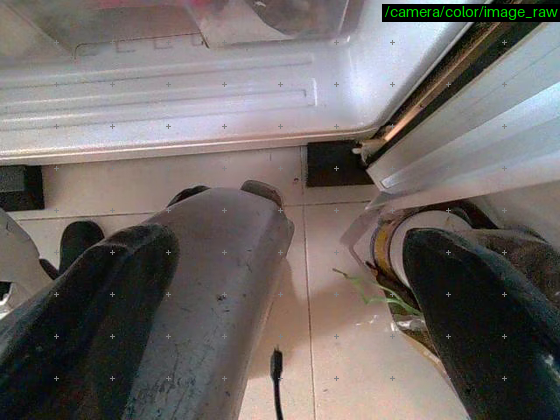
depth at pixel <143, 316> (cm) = 8.0
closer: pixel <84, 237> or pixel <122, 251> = pixel <122, 251>
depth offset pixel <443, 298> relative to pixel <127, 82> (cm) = -31.8
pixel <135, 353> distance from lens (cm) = 7.6
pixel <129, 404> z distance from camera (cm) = 7.7
